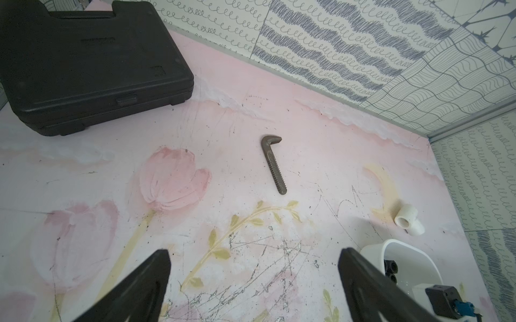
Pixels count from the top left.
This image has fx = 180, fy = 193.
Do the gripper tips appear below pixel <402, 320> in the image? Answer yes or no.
No

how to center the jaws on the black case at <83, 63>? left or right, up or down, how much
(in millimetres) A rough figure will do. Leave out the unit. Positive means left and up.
274, 83

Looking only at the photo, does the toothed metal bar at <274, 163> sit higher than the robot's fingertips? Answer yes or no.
Yes

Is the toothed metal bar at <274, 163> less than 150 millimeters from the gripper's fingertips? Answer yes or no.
No

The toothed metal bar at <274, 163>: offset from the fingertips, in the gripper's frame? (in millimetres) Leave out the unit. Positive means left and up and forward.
-45, -112, 308

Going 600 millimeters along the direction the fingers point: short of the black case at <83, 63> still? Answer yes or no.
No

